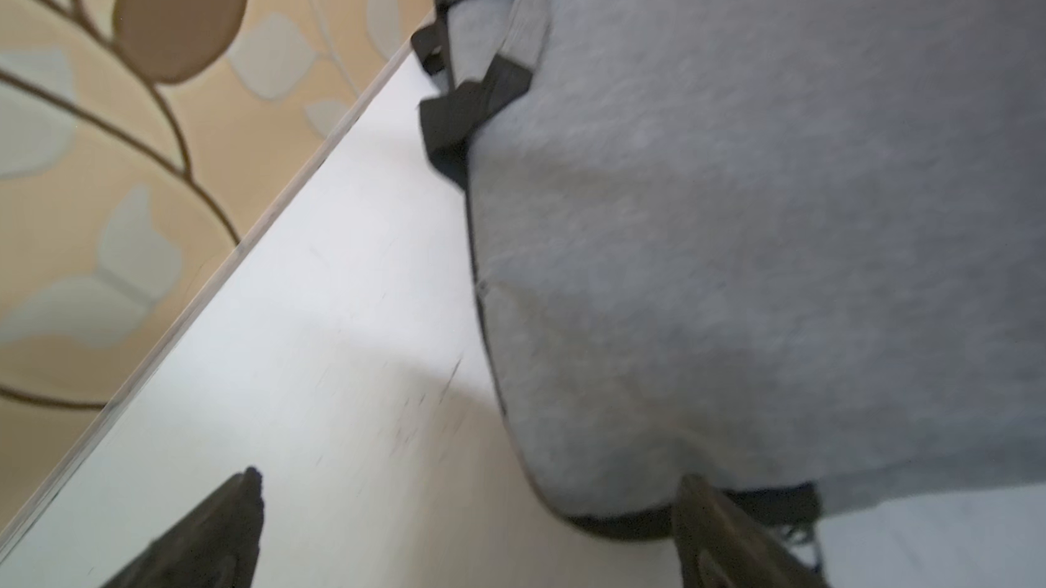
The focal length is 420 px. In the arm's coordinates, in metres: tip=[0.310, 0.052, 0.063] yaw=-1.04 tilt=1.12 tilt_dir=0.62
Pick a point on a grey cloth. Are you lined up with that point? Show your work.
Grey cloth: pixel (768, 177)
Spot straight below the gripper: (502, 528)
Gap right in the picture ~ 0.100 m
Gap up in the picture ~ 0.086 m
Picture right, in the arm's axes = (cos(yaw), sin(yaw)) = (cos(-1.04), sin(-1.04)) = (0.506, -0.862)
Picture up, in the arm's axes = (-sin(yaw), cos(yaw)) = (0.862, 0.506)
Move = gap right * picture right + gap up * picture up = 0.100 * (0.506, -0.862) + 0.086 * (0.862, 0.506) = (0.125, -0.043) m
Target = tip + move = (0.310, 0.052) + (0.125, -0.043) = (0.435, 0.009) m
Length of the move = sqrt(0.125**2 + (-0.043)**2) = 0.132 m
Lined up (within 0.02 m)? 0.132 >= 0.02, so no
